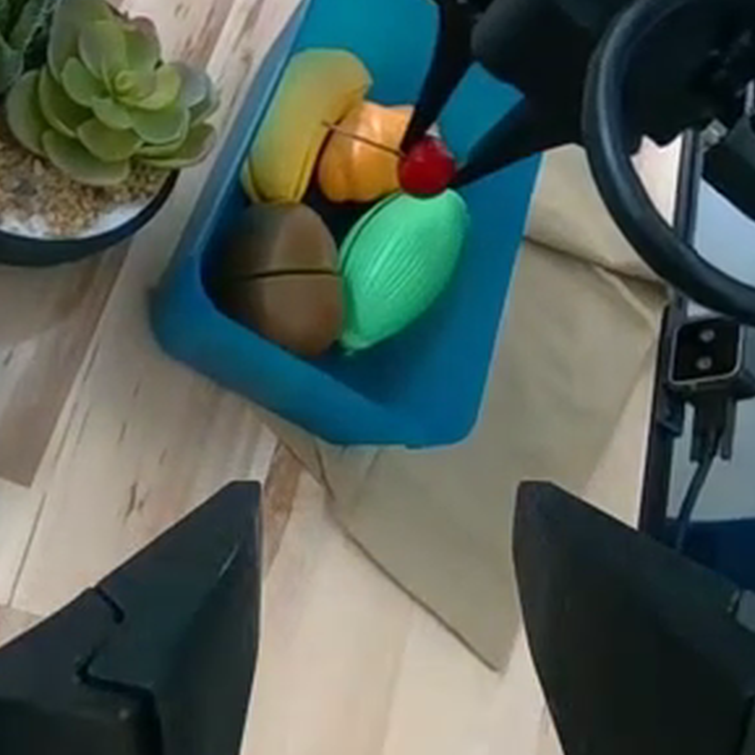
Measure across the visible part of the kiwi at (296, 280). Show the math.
True span ≈ 4.6 cm
Endpoints: (220, 280), (338, 280)
Apparent span = 338 - 220 = 118 px
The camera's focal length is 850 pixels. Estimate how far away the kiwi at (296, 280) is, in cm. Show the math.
Depth = focal length * true span / apparent span = 850 * 4.6 / 118 = 33.1 cm
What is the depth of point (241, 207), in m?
0.370
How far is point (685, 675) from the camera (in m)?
0.066
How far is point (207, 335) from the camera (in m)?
0.302
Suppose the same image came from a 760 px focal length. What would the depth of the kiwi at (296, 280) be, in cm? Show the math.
Depth = focal length * true span / apparent span = 760 * 4.6 / 118 = 29.6 cm
